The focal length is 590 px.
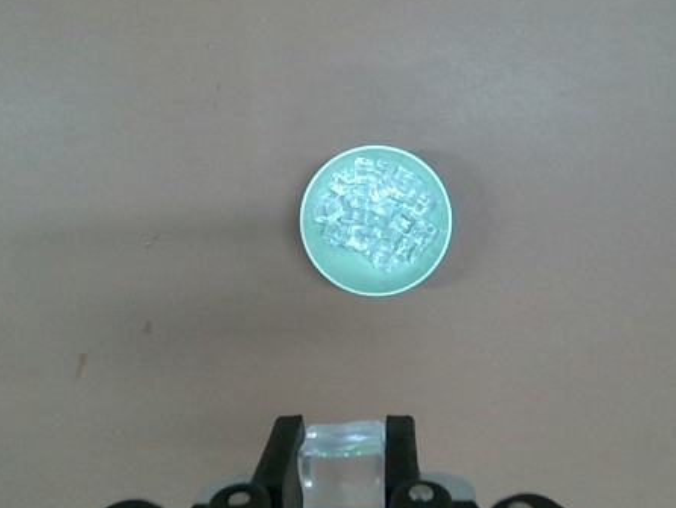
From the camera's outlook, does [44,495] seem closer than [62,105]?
No

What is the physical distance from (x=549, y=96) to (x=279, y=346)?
359mm

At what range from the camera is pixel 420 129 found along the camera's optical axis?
0.548 m

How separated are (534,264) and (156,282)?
1.230 feet

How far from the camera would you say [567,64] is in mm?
524

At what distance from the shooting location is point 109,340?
619 millimetres

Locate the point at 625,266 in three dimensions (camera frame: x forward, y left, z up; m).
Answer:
(0.555, -0.281, -0.012)

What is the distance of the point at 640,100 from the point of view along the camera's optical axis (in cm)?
52.3

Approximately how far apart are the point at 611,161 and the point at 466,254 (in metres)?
0.164

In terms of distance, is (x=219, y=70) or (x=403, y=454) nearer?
(x=403, y=454)

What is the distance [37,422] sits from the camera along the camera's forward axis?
0.644 m

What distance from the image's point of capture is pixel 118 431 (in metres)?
0.638

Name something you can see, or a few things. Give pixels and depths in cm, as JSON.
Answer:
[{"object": "ice cube", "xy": [343, 470], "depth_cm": 15.0}]

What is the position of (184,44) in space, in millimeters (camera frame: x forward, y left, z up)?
(554, 144, 196)

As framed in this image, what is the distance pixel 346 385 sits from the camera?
605 millimetres

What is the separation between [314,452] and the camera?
152mm

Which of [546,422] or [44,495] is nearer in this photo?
[546,422]

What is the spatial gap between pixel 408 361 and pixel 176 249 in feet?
0.843
